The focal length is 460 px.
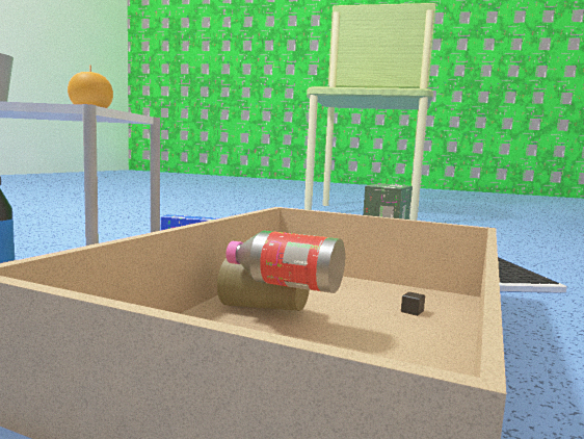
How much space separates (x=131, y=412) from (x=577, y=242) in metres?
1.45

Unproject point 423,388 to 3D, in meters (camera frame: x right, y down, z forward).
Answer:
(0.066, 0.085, 0.230)

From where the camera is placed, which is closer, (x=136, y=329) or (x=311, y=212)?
(x=136, y=329)

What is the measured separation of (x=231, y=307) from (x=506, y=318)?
0.41 m

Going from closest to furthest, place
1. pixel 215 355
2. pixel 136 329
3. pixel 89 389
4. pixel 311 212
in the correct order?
1. pixel 215 355
2. pixel 136 329
3. pixel 89 389
4. pixel 311 212

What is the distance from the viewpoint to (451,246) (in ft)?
2.56

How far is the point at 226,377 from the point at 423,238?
589 mm

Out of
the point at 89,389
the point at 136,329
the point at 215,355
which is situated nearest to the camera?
the point at 215,355

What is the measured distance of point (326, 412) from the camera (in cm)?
25.3

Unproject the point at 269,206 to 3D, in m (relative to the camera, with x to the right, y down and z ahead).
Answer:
(-0.093, -0.055, 1.945)

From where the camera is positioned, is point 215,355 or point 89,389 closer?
point 215,355

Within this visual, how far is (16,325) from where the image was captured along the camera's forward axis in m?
0.35

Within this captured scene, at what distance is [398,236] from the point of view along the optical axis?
81.5 cm

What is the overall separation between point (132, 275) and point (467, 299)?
0.53 m

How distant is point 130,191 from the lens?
89.45 inches

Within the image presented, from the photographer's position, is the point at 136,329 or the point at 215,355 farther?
the point at 136,329

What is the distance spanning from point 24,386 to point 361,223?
601 millimetres

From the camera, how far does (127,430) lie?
314 millimetres

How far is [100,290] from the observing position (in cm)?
49.5

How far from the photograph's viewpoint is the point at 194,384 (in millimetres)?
287

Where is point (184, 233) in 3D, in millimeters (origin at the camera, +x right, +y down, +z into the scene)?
(-144, 19, 623)

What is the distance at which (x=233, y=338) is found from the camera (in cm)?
27.2

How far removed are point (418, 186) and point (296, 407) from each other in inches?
55.95
